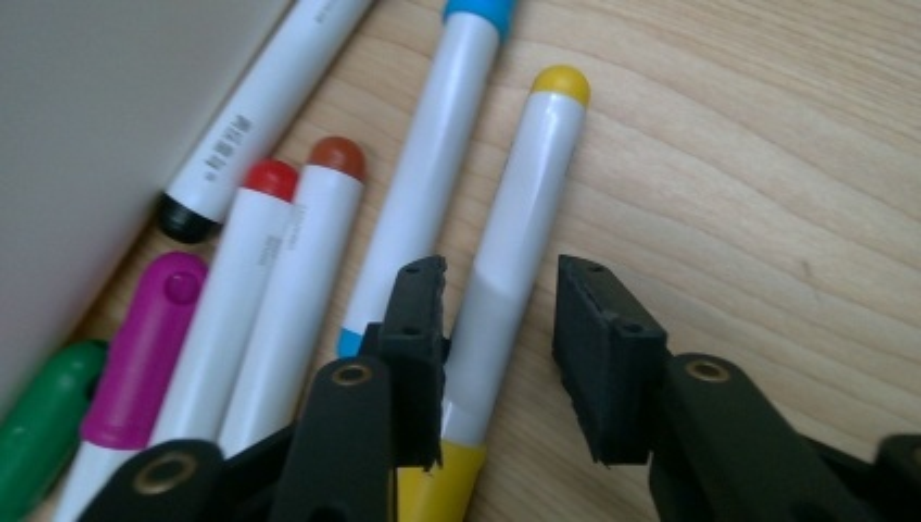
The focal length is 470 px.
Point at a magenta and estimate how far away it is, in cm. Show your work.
Pixel: (140, 336)
Edge pixels: (99, 379), (161, 401)
Span in the image = √((161 - 99)² + (401 - 379)²) = 66 px
Real span ≈ 1.5 cm
Distance from the camera = focal length · real span / span in the image = 470 · 1.5 / 66 = 10.7 cm
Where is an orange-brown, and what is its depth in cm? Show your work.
Pixel: (309, 262)
Edge pixels: (266, 289), (324, 308)
Span in the image = √((324 - 266)² + (308 - 289)²) = 61 px
Real span ≈ 1.4 cm
Distance from the camera = focal length · real span / span in the image = 470 · 1.4 / 61 = 10.8 cm
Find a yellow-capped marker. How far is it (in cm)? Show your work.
Pixel: (544, 164)
Edge pixels: (467, 287), (524, 306)
Span in the image = √((524 - 467)² + (306 - 287)²) = 60 px
Real span ≈ 1.4 cm
Distance from the camera = focal length · real span / span in the image = 470 · 1.4 / 60 = 11.0 cm
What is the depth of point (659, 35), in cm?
12.3
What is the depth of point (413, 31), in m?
0.130
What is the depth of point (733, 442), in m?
0.054
